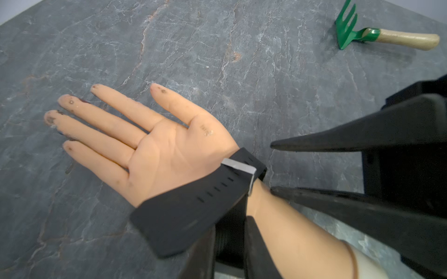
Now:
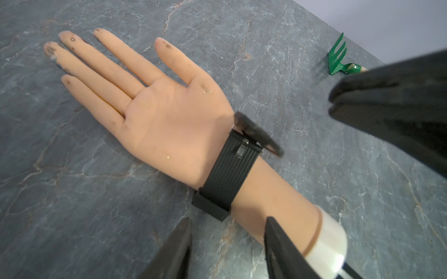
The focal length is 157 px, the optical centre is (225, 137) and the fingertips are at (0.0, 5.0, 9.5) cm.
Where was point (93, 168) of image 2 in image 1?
[91, 231]
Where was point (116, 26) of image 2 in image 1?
[91, 64]
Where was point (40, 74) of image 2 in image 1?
[29, 141]
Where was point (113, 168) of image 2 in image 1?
[110, 227]
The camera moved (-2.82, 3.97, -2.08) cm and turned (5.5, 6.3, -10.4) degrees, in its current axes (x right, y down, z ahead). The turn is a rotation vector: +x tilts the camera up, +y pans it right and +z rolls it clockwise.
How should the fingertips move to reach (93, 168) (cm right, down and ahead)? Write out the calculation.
Same point in image 1: (91, 231)
Lens distortion: small
Without the rotation = (91, 231) rotated by (-5.5, -6.3, 10.4) degrees = (28, 233)
Shift in x = 28 - 93 = -65 px
Pixels from centre = 28 - 225 = -197 px
Depth = (focal length * move right - pixels from centre * move ahead) / shift = (157 * (-2.82) - (-197) * (-2.08)) / (-65) = (-442.74 - 409.76) / (-65) = -852.5 / (-65) = 13.1 cm
Right of the camera ≈ -11.0 cm
Down from the camera ≈ 2.4 cm
From the fingertips = (right, down, depth) - fingertips = (-11.0, 2.4, 13.1) - (0.0, 5.0, 9.5) = (-11.0, -2.6, 3.6) cm
Between the fingers? no
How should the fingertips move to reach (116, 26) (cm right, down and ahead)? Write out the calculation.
Same point in image 1: (91, 64)
Lens distortion: small
Without the rotation = (91, 64) rotated by (-5.5, -6.3, 10.4) degrees = (81, 50)
Shift in x = 81 - 116 = -35 px
Pixels from centre = 81 - 225 = -144 px
Depth = (focal length * move right - pixels from centre * move ahead) / shift = (157 * (-2.82) - (-144) * (-2.08)) / (-35) = (-442.74 - 299.52) / (-35) = -742.26 / (-35) = 21.2 cm
Right of the camera ≈ -14.8 cm
Down from the camera ≈ -14.0 cm
From the fingertips = (right, down, depth) - fingertips = (-14.8, -14.0, 21.2) - (0.0, 5.0, 9.5) = (-14.8, -19.0, 11.7) cm
Between the fingers? no
